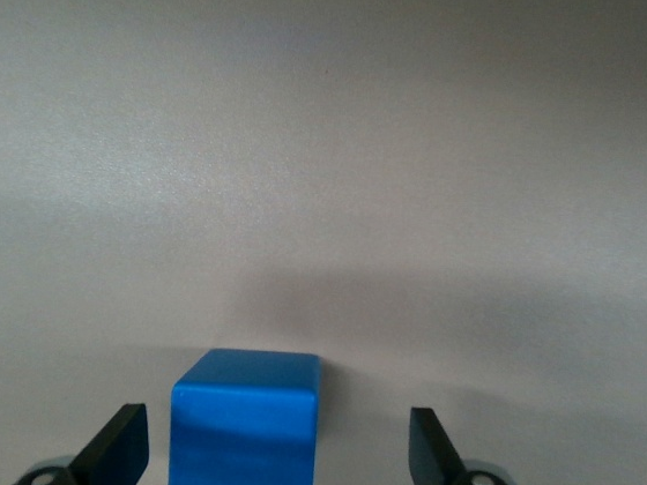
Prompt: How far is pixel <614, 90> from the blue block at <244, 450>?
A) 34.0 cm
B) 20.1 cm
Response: B)

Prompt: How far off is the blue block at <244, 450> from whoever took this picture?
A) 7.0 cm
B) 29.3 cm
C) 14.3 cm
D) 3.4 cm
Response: C)

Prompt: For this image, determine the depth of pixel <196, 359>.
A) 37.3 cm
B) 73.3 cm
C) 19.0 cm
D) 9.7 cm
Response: C)

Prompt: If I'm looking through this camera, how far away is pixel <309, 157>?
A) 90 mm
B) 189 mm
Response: B)

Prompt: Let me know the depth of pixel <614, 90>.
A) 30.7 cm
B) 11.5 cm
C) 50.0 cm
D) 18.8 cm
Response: D)

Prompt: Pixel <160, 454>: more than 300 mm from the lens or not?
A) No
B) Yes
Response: A)

